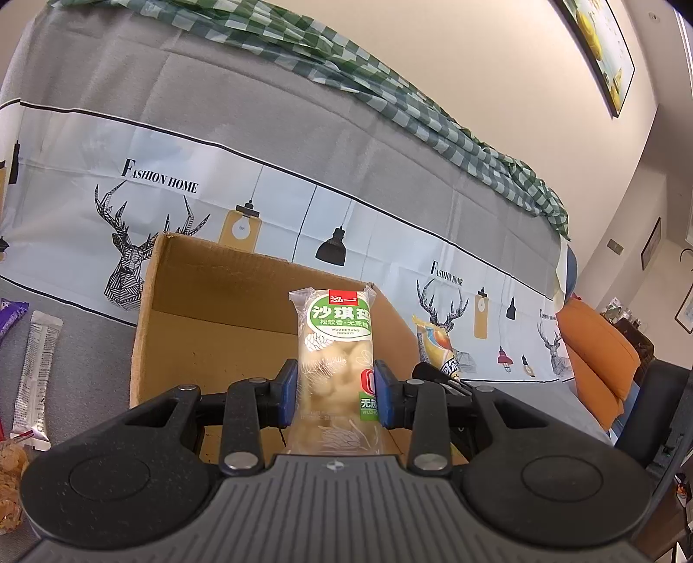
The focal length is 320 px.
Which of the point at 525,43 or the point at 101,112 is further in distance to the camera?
the point at 525,43

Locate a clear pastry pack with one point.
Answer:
[335,346]

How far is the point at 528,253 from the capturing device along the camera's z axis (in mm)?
901

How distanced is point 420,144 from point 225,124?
0.38 meters

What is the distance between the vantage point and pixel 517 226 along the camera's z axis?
0.84 m

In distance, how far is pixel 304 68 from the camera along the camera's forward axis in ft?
1.42

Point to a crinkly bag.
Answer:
(11,489)

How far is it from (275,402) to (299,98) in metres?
0.50

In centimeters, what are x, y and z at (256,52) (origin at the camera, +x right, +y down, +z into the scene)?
(-12.6, -37.0, 38.9)

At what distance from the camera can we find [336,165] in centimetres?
52.9

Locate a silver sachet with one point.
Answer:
(37, 372)

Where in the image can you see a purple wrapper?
(11,314)

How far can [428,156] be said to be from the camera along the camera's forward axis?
0.61 metres

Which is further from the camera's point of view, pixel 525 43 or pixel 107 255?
pixel 525 43

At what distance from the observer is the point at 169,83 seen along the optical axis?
14.21 inches

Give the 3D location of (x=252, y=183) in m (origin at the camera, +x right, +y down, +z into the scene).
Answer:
(-0.134, -0.169, 0.479)

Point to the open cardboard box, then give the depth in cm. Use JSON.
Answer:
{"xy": [225, 312], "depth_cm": 36.5}

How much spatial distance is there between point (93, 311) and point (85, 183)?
0.661 feet

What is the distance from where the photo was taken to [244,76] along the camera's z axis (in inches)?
16.04

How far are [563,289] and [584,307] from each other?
0.20m

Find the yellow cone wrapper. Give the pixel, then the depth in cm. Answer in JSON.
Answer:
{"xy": [435, 344], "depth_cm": 23.4}

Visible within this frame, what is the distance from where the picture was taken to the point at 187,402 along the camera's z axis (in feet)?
0.27

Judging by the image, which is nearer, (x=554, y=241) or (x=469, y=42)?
(x=469, y=42)
